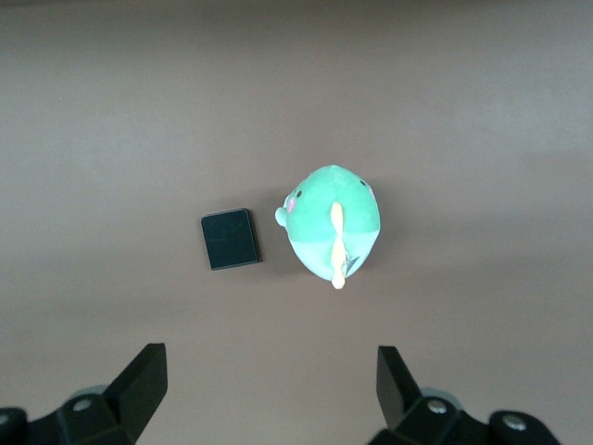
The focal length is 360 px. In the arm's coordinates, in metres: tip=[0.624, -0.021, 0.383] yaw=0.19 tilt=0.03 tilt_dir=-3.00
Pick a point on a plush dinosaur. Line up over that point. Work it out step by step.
Plush dinosaur: pixel (330, 218)
Going straight down, the gripper lands at: (295, 234)
Gap right in the picture ≈ 0.040 m
Gap up in the picture ≈ 0.042 m
Picture right, in the arm's axes = (cos(yaw), sin(yaw)) = (cos(0.19), sin(0.19)) = (0.982, 0.189)
Picture up, in the arm's axes = (-sin(yaw), cos(yaw)) = (-0.189, 0.982)
Move = gap right × picture right + gap up × picture up = 0.040 × (0.982, 0.189) + 0.042 × (-0.189, 0.982) = (0.031, 0.049) m
Goal = tip + move = (0.624, -0.021) + (0.031, 0.049) = (0.655, 0.028) m
Distance to move = √(0.031² + 0.049²) = 0.058 m
Lined up already (within 0.02 m)? 0.058 ≥ 0.02, so no
